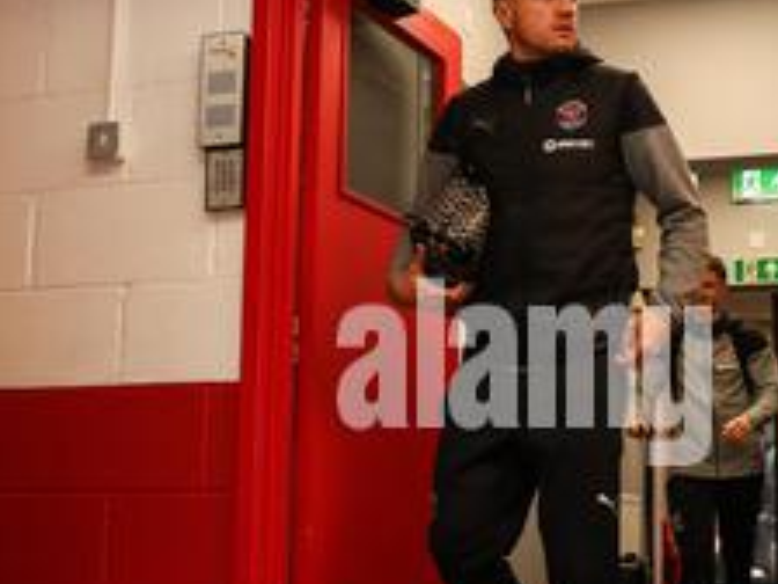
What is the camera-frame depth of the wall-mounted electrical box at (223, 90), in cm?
248.8
